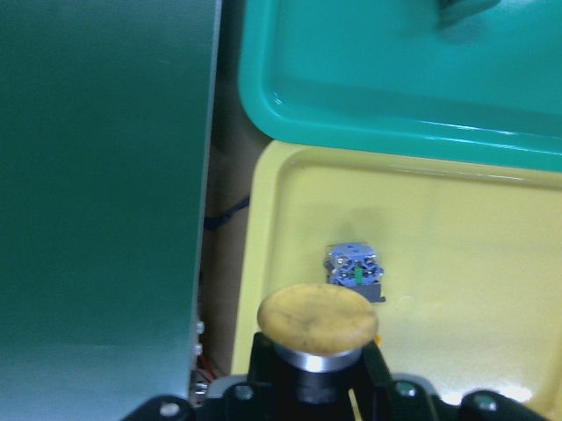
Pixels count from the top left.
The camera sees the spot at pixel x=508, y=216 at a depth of 12.7 in.
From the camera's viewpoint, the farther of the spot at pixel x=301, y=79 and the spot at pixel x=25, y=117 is the spot at pixel x=301, y=79.
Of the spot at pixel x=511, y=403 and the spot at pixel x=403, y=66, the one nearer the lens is the spot at pixel x=511, y=403.
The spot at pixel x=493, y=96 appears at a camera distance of 11.7 in.
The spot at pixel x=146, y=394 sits 9.1 in from the camera.
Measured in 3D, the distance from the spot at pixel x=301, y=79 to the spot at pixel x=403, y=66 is 2.8 in.
